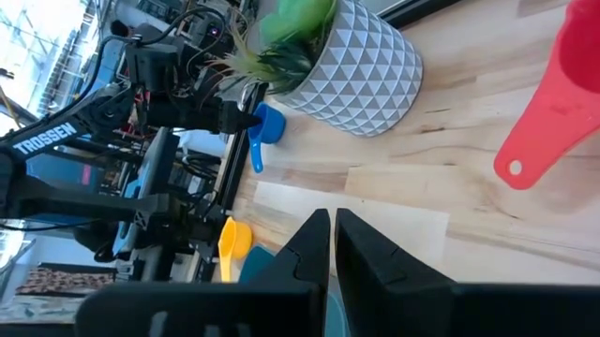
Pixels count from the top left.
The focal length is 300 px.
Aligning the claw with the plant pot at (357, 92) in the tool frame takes 0.043 metres right and 0.023 metres up.
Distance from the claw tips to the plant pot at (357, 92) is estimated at 0.226 metres.
